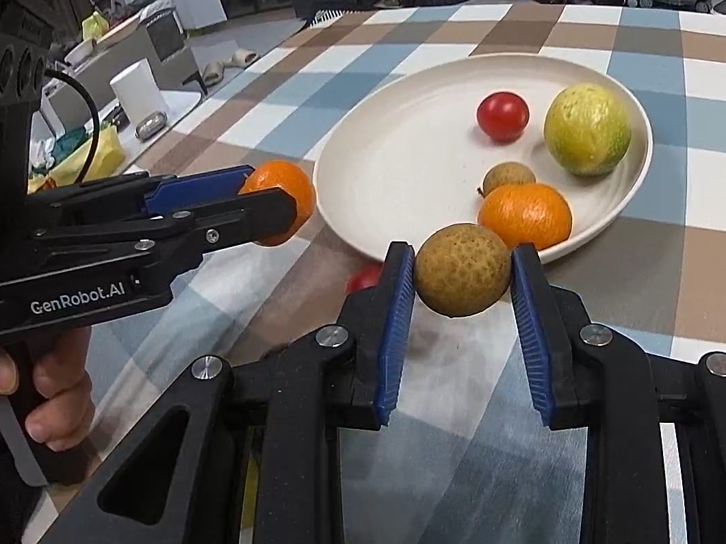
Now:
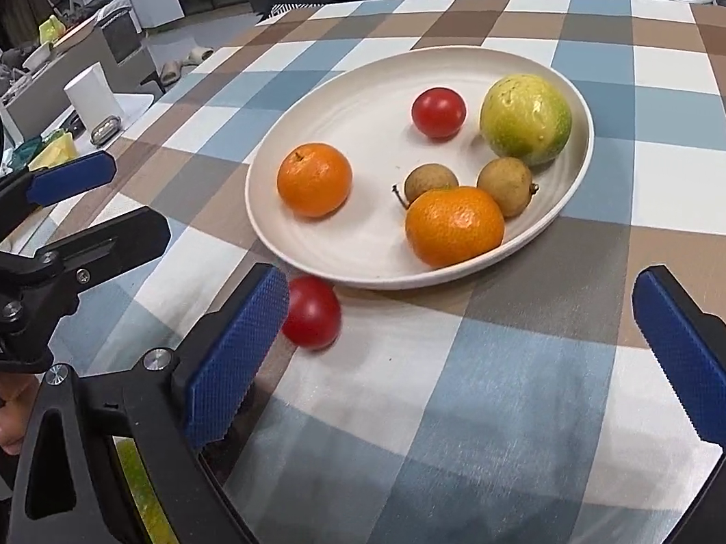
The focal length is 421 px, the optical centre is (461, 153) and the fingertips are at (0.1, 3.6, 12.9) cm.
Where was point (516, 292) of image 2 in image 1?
[581, 284]
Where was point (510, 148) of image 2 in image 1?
[572, 151]
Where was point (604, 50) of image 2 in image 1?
[656, 62]
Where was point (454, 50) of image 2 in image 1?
[513, 57]
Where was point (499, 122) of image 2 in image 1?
[563, 127]
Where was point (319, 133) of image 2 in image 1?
[382, 132]
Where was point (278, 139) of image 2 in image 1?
[344, 136]
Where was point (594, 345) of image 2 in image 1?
[652, 335]
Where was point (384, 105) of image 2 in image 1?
[447, 107]
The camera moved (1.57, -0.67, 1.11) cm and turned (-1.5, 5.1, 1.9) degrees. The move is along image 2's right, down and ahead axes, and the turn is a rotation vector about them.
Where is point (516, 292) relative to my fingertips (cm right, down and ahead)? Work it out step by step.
Same point in image 1: (581, 284)
Lens distortion: too large to triangulate
Depth ≈ 17.3 cm
Right of the camera ≈ 2.4 cm
Down from the camera ≈ 6.0 cm
Offset = (right, down, depth) - fingertips = (2.4, 6.0, 17.3) - (0.1, 3.6, 12.9) = (2.3, 2.4, 4.4) cm
Between the fingers? no
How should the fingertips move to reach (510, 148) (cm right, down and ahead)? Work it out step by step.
Same point in image 1: (572, 151)
Lens distortion: too large to triangulate
Depth ≈ 20.4 cm
Right of the camera = (x - centre x) · depth / focal length = (510 - 461) · 20.4 / 421 = 2.4 cm
Down from the camera = (y - centre y) · depth / focal length = (148 - 153) · 20.4 / 421 = -0.2 cm
Offset = (right, down, depth) - fingertips = (2.4, -0.2, 20.4) - (0.1, 3.6, 12.9) = (2.3, -3.8, 7.5) cm
Between the fingers? no
